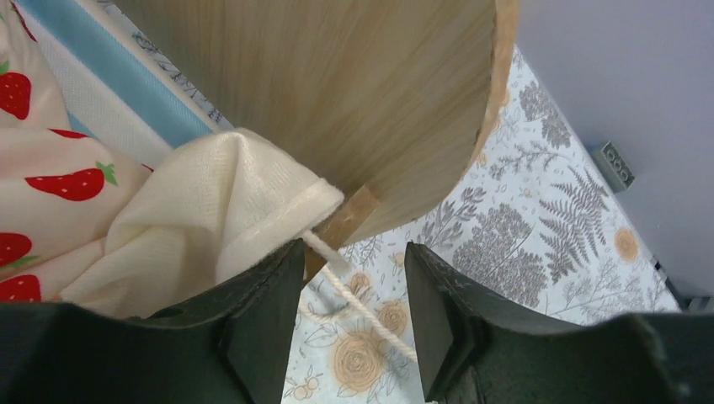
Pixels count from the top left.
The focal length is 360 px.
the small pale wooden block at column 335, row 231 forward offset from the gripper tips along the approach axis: 0.6 in
